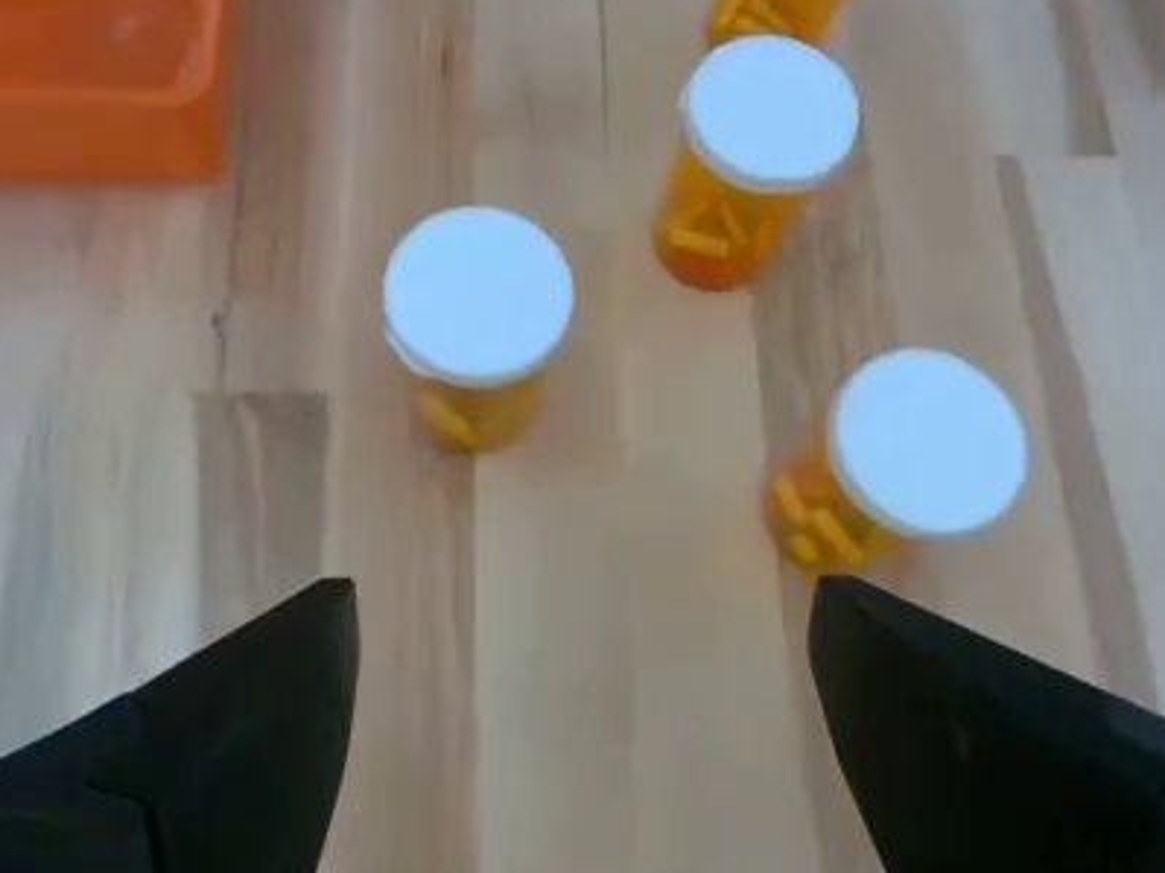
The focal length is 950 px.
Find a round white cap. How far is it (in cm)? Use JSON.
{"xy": [772, 97], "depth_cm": 24.4}
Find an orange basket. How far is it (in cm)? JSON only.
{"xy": [18, 42], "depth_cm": 31.4}
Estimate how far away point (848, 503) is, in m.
0.25
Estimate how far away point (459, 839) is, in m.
0.25
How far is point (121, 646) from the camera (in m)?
0.26
